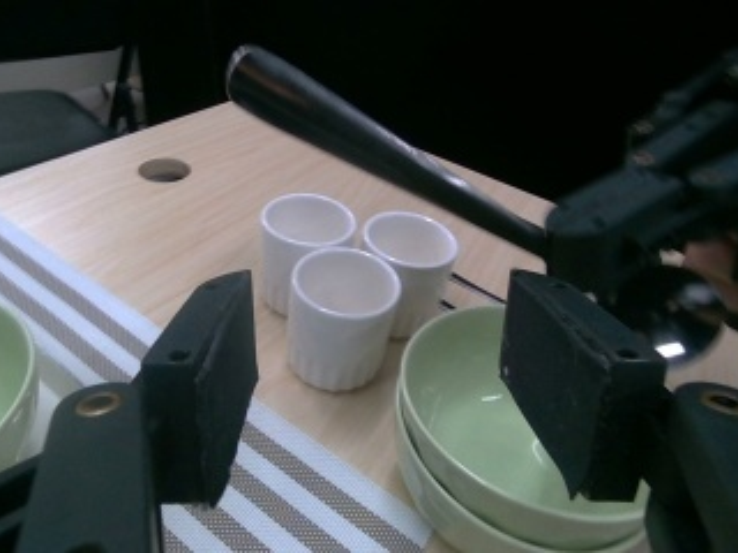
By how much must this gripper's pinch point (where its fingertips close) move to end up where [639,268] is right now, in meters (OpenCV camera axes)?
(0.075, -0.010, 0.033)

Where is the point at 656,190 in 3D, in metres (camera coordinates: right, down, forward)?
(0.079, -0.024, 0.144)

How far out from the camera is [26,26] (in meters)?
0.748

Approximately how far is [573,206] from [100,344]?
0.283 metres

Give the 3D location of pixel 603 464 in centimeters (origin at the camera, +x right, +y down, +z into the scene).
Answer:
(3.3, 2.6, 7.2)

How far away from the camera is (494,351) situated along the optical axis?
285mm

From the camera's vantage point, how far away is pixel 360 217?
0.472 meters

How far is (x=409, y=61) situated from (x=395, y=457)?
3.386ft

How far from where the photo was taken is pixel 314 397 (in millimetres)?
304

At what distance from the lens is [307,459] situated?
272 mm

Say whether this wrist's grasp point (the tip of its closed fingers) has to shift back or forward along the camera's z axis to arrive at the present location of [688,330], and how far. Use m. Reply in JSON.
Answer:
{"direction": "forward", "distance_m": 0.041}

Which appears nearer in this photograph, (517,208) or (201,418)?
(201,418)

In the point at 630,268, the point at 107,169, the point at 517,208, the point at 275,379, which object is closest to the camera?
the point at 630,268

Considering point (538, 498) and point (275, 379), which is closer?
point (538, 498)

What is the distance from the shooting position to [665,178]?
0.486 feet

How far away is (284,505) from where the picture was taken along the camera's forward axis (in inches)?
9.83

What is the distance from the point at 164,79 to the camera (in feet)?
4.739

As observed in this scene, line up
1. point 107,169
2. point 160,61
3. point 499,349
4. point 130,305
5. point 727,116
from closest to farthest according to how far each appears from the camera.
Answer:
point 727,116 → point 499,349 → point 130,305 → point 107,169 → point 160,61

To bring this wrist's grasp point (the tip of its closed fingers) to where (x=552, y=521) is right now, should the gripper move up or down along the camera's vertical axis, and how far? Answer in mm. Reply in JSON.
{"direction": "down", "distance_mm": 80}

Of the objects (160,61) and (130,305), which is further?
(160,61)

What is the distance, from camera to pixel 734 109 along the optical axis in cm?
17.1

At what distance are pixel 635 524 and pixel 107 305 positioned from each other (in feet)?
1.044

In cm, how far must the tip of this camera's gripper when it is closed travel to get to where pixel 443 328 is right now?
15.7

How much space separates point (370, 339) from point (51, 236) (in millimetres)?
275

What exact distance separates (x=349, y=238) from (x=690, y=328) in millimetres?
204

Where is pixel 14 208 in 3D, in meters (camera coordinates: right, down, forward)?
(-0.294, -0.057, 0.392)

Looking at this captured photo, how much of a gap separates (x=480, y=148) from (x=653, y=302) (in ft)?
3.327
